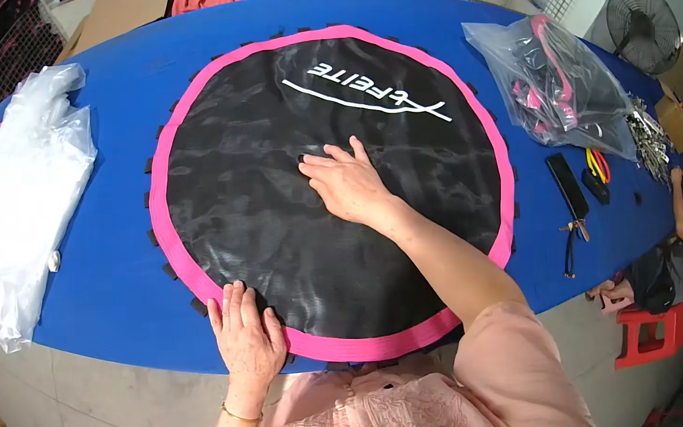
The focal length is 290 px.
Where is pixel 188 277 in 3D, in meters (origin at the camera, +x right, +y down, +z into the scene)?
(-0.243, 0.105, 0.413)

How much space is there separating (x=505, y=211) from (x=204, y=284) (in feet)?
1.791

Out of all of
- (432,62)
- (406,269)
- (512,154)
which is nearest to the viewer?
(406,269)

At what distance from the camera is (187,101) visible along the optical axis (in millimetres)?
527

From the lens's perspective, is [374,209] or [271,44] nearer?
[374,209]

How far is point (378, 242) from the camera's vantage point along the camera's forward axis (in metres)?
0.455

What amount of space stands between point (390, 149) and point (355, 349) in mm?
352

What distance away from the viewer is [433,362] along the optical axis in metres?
0.496

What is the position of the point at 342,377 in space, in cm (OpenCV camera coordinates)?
(0.7, 26.6, 42.0)

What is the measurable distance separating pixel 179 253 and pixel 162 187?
0.463 ft

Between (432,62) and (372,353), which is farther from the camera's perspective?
(432,62)

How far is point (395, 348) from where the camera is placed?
0.407m

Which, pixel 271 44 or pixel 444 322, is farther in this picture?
pixel 271 44

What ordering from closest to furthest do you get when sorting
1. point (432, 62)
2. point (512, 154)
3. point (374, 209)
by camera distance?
point (374, 209) → point (512, 154) → point (432, 62)

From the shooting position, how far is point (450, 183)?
1.634 feet

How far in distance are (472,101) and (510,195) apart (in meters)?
0.236

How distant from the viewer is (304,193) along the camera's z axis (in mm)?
477

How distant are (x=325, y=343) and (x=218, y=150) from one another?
1.250ft

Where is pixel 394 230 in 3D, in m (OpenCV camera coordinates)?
(0.071, 0.023, 0.383)

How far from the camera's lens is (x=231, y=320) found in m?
0.374

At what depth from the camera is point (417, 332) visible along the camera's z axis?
41.4 centimetres

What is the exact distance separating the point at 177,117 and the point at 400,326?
579 millimetres

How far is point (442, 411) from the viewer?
0.222m
